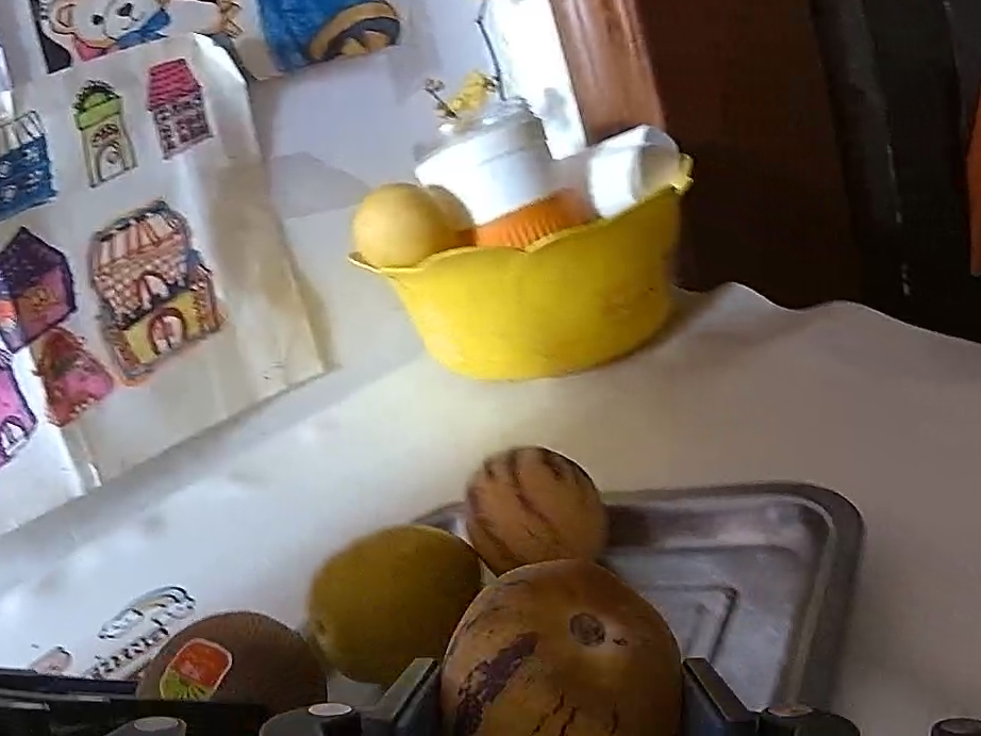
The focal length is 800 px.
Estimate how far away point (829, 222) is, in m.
0.65
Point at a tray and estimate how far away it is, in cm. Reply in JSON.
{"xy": [749, 571], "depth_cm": 27.5}
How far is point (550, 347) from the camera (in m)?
0.45
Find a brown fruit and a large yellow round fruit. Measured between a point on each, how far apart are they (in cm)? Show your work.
Brown fruit: pixel (560, 682), depth ≈ 12.1 cm
Large yellow round fruit: pixel (388, 600), depth ≈ 25.3 cm
Offset across the image ≈ 5.6 cm
Depth offset = 25.3 - 12.1 = 13.2 cm
Distance = √(offset across the image² + depth offset²) = √(5.6² + 13.2²) = 14.3 cm
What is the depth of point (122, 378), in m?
0.45
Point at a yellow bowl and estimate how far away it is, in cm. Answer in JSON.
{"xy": [571, 301], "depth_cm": 43.3}
